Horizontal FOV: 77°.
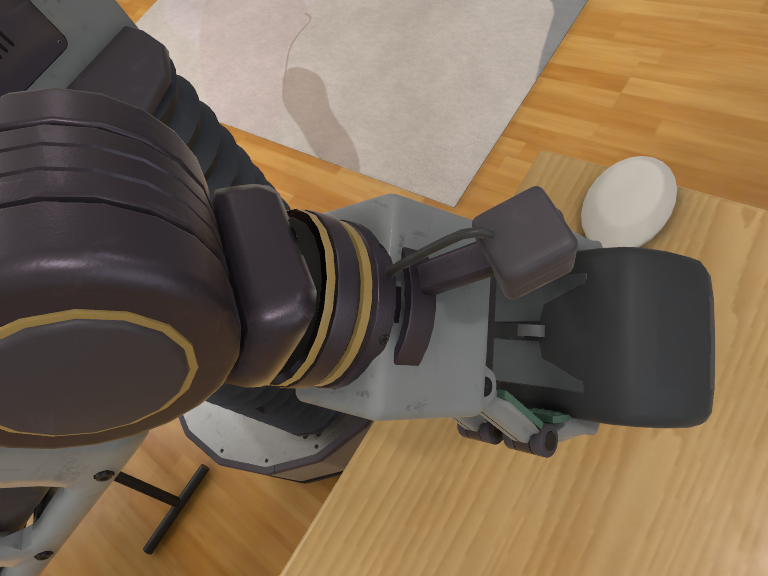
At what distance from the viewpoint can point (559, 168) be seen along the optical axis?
1.691 feet

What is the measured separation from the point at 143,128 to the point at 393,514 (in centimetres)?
37.8

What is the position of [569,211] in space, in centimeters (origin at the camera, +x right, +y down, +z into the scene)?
(18.8, -7.7, 49.0)

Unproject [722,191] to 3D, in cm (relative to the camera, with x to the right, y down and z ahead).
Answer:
(84.5, -24.1, 121.1)

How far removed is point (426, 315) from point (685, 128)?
1469 millimetres

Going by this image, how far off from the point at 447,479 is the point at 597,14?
1.706 m

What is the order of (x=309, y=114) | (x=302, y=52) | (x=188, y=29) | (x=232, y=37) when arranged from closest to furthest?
(x=309, y=114), (x=302, y=52), (x=232, y=37), (x=188, y=29)

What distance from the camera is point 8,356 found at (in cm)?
9.6

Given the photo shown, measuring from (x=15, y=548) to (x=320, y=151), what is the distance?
162.4 centimetres

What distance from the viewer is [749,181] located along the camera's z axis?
3.941 ft

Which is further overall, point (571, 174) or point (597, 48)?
point (597, 48)

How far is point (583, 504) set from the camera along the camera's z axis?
37.9 cm

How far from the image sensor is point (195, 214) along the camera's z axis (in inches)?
5.01

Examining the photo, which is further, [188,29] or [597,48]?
[188,29]

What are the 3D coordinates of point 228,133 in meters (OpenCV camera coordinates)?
(-0.184, -0.182, 0.572)

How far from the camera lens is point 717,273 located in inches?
16.64

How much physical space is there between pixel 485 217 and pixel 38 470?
0.489 feet

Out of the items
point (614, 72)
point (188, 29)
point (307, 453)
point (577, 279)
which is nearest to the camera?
point (577, 279)

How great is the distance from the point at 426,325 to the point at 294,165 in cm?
163.3

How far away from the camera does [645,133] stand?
1.345 meters

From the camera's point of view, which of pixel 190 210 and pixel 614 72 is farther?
pixel 614 72

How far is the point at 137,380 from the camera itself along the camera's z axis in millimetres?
114

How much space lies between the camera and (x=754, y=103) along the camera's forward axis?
50.67 inches
